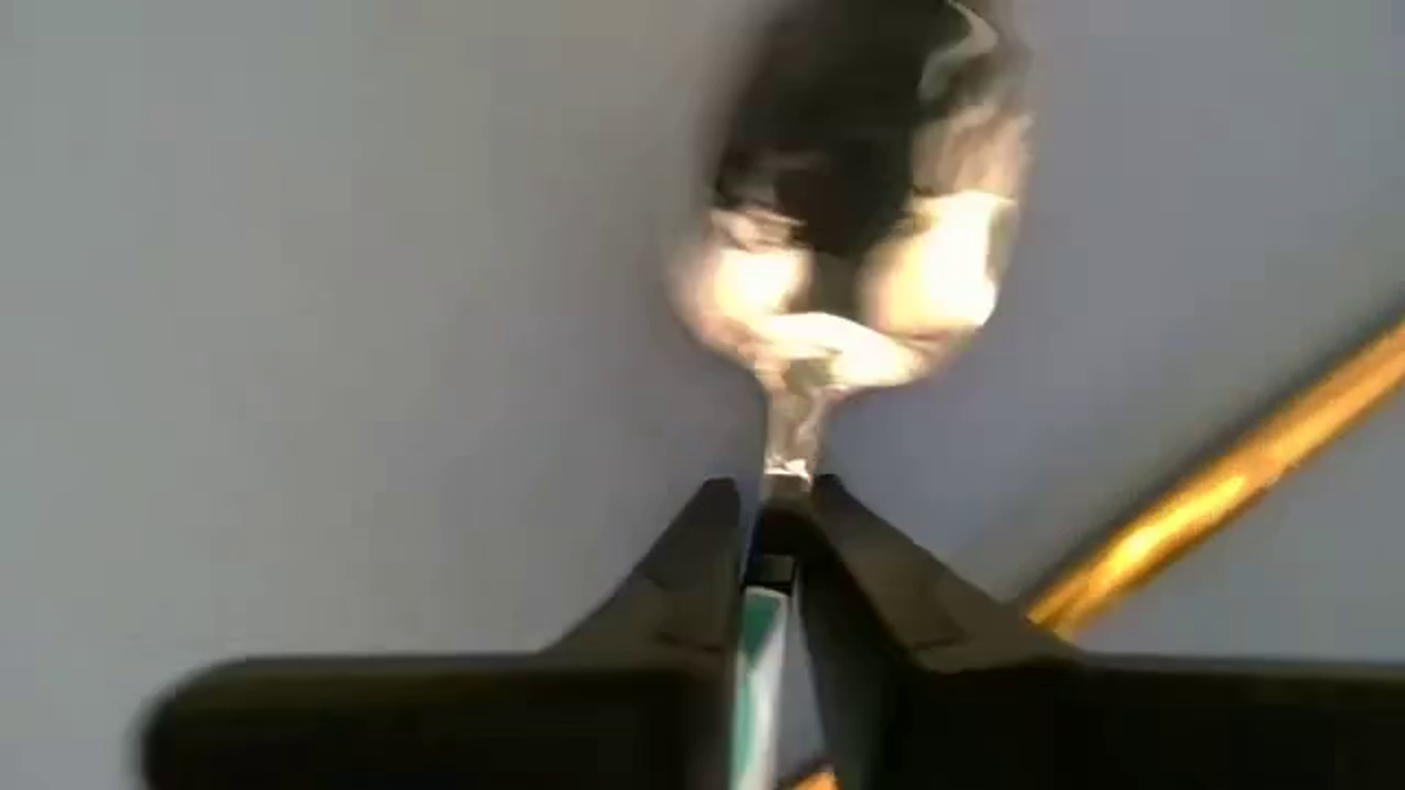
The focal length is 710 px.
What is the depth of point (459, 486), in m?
0.12
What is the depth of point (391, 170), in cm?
11.1
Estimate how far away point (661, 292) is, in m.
0.11
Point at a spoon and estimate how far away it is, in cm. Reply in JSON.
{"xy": [837, 271], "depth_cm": 9.8}
